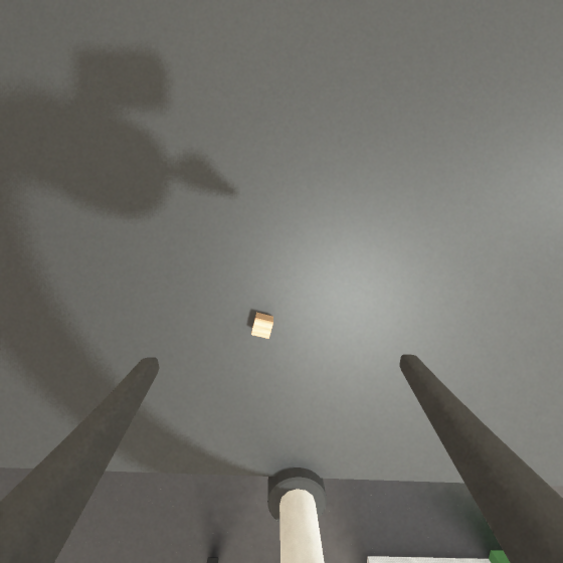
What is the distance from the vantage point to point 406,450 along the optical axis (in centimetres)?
43.5

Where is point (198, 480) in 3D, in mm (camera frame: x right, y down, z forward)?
(-351, 841, 1193)

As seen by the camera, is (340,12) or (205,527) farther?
(205,527)

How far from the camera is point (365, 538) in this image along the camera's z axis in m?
1.27

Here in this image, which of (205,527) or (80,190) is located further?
(205,527)

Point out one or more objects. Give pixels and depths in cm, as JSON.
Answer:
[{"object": "cube", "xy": [262, 325], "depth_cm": 36.5}]

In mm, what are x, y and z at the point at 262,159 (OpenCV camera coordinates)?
(-23, -152, 350)

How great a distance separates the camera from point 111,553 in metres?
1.25

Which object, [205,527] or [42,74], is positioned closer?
[42,74]

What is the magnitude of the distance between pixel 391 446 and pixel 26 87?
67.7 cm

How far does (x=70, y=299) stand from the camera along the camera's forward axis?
377 millimetres

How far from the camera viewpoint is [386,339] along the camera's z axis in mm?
399

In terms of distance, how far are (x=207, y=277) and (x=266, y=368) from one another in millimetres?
153

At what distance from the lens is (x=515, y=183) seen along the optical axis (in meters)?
0.36

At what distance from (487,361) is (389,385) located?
145 mm

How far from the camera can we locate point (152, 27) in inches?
12.61

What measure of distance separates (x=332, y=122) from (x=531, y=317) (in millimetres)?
385

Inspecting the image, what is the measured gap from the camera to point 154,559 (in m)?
1.27
